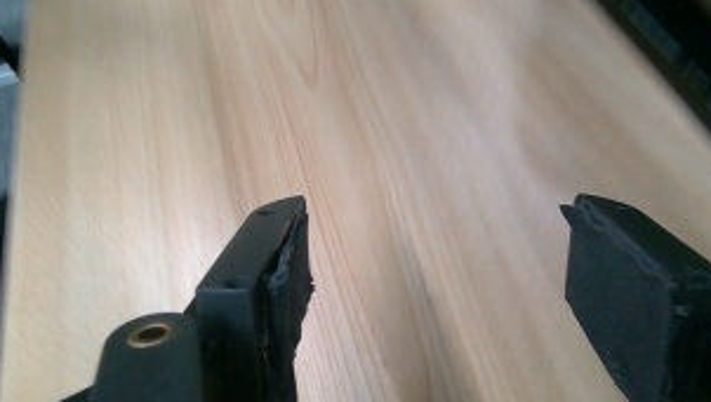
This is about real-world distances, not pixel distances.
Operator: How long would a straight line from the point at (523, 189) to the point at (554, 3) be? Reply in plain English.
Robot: The distance separating the point at (523, 189) and the point at (554, 3) is roughly 9.7 cm.
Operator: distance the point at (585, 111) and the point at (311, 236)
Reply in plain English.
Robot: From the point at (585, 111) to the point at (311, 236) it is 10.9 cm.
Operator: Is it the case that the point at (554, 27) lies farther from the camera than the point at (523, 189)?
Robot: Yes.
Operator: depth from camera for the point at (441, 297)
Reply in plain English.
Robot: The point at (441, 297) is at a depth of 15.5 cm.
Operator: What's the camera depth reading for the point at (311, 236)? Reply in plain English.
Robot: From the lens, the point at (311, 236) is about 17.4 cm away.
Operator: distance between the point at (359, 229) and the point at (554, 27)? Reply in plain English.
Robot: Taking depth into account, the point at (359, 229) and the point at (554, 27) are 12.1 cm apart.
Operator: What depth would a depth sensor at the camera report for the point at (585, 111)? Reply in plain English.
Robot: The point at (585, 111) lies at roughly 18.2 cm from the camera.
